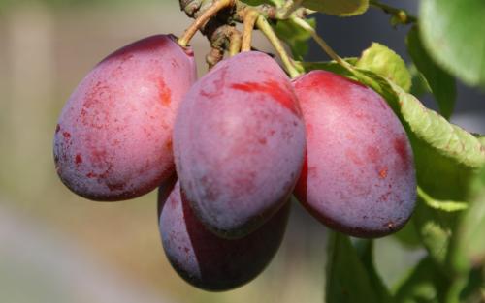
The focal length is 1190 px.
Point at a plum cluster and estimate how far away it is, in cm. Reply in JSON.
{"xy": [234, 154], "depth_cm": 30.3}
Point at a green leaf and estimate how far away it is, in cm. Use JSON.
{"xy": [433, 75], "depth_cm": 38.4}
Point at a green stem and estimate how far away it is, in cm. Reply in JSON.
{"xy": [277, 45], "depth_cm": 34.2}
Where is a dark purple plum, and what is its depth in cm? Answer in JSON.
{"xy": [240, 144], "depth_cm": 30.3}
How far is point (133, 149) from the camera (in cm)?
32.5
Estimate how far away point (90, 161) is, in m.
0.328
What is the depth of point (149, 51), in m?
0.340
